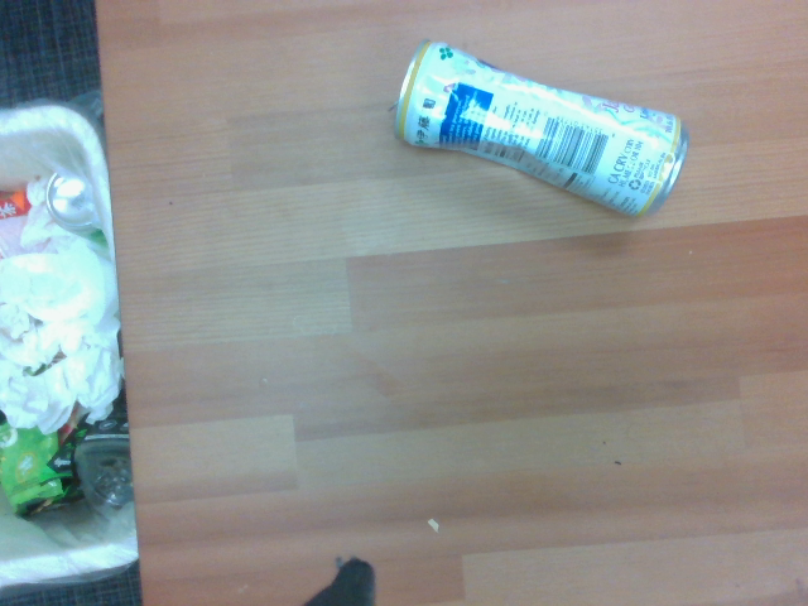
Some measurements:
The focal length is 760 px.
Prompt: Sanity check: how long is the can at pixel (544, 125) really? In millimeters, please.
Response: It comes to about 147 millimeters.

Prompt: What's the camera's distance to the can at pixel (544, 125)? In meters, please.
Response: 0.383 meters.

